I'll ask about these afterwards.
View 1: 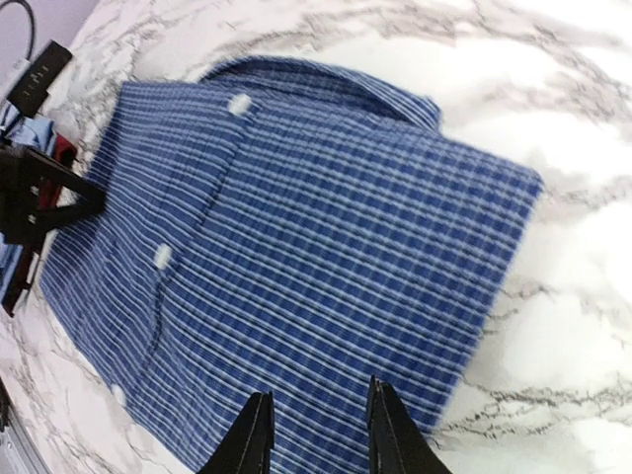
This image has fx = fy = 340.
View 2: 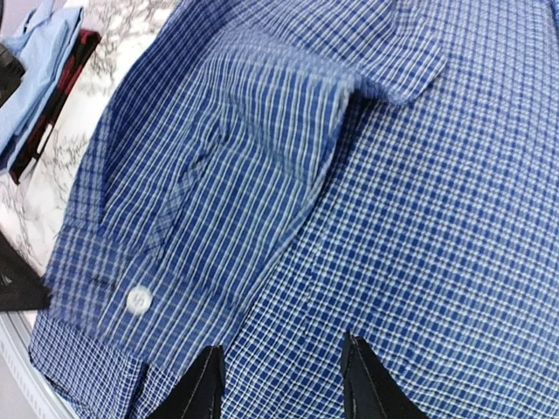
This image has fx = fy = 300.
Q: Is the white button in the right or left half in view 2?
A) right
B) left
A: B
